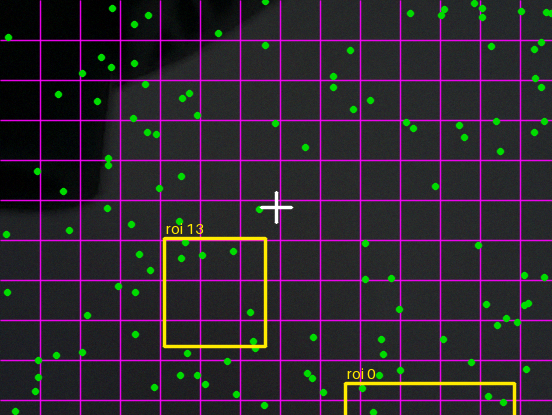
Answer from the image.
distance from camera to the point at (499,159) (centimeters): 16.7
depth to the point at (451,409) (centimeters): 19.9
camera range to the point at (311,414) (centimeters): 19.9
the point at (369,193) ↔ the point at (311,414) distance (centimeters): 9.1
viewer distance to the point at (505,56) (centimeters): 15.7
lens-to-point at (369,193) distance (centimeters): 17.0
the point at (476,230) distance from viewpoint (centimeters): 17.5
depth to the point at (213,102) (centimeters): 15.9
